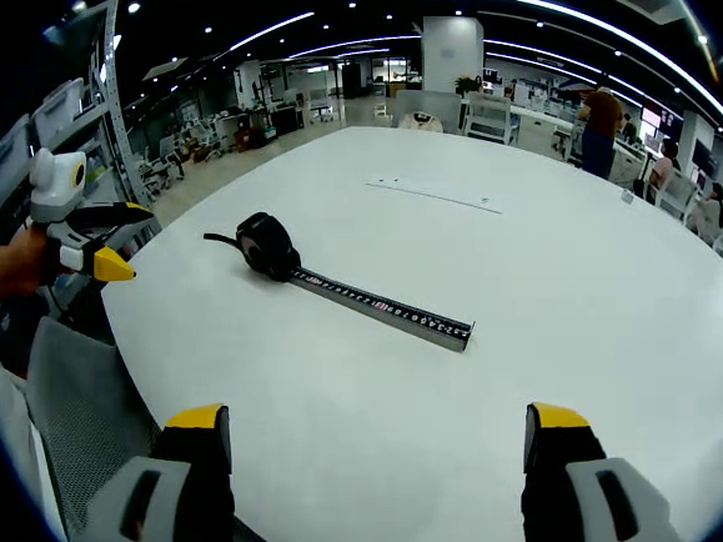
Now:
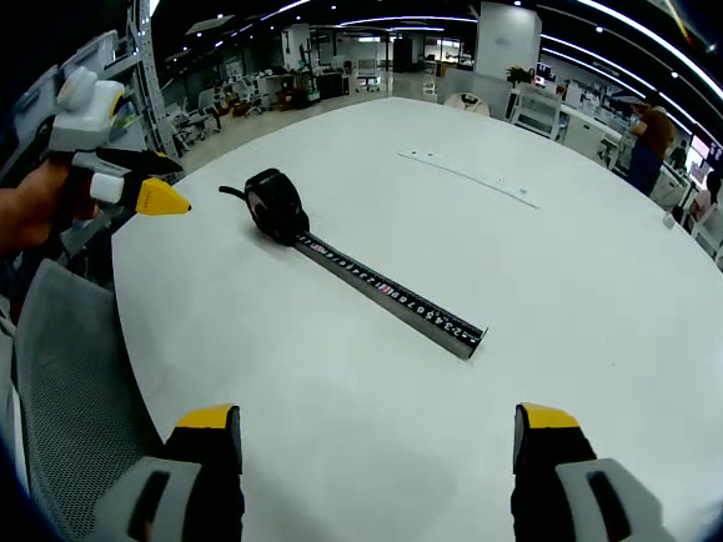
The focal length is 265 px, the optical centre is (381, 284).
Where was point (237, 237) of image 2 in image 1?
[233, 279]
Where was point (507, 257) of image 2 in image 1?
[480, 262]
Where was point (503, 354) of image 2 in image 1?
[493, 342]
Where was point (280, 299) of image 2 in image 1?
[287, 329]
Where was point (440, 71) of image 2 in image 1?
[389, 92]
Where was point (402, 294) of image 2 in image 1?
[396, 307]
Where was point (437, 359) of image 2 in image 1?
[437, 357]
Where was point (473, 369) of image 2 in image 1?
[468, 359]
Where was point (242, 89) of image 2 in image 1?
[201, 133]
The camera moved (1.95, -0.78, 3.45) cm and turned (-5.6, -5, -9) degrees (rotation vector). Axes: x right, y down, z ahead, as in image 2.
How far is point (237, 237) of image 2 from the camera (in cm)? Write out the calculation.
In image 1: (233, 279)
Lens distortion: too large to triangulate
Estimated depth ≈ 33.1 cm
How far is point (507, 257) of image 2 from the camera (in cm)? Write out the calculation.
In image 1: (480, 262)
Lens distortion: too large to triangulate
Estimated depth ≈ 30.6 cm
